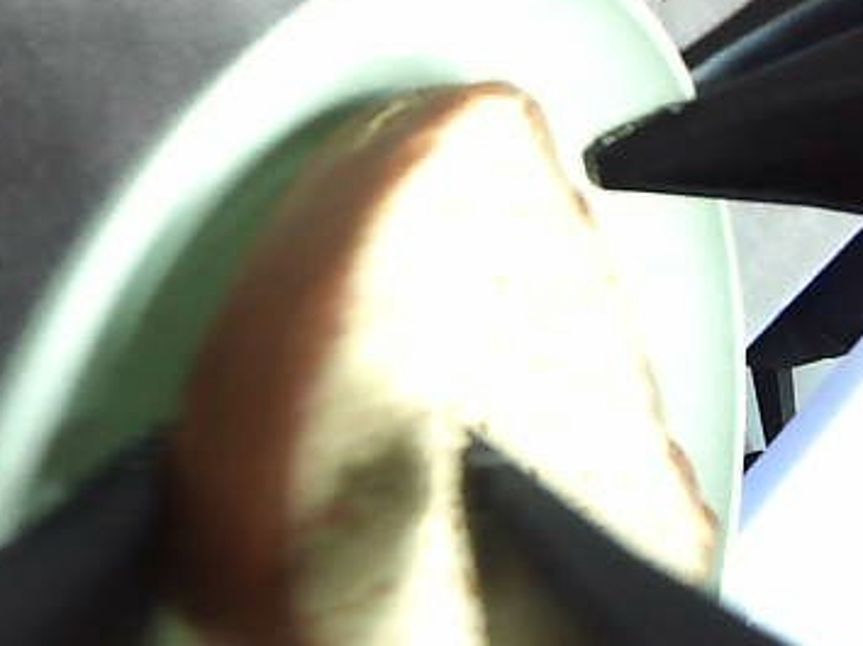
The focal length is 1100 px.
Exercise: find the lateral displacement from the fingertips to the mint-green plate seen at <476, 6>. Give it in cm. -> right: 2.3
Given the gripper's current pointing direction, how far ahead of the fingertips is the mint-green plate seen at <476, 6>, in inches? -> 1.7
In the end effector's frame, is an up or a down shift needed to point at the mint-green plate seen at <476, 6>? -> up
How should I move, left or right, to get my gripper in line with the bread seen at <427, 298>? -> right
